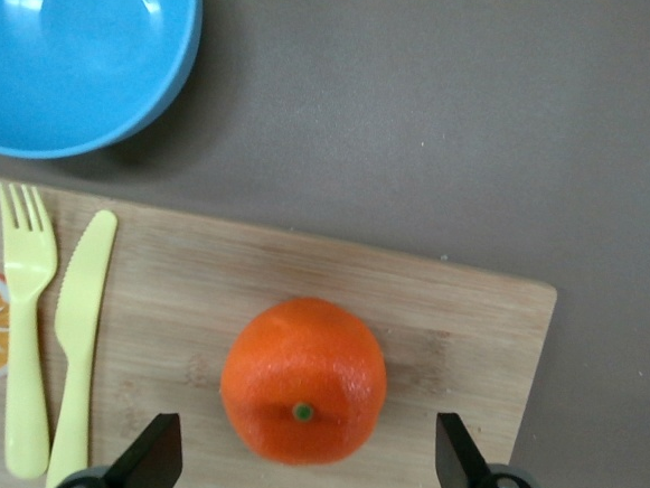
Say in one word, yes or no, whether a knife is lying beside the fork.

Yes

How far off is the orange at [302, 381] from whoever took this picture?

0.172 m

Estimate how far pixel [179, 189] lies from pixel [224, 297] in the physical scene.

0.062 m

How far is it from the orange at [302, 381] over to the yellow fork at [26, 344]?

0.154 m

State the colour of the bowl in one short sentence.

The bowl is blue.

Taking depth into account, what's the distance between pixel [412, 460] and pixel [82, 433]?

0.180 m

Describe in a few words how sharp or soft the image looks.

Slightly soft and grainy

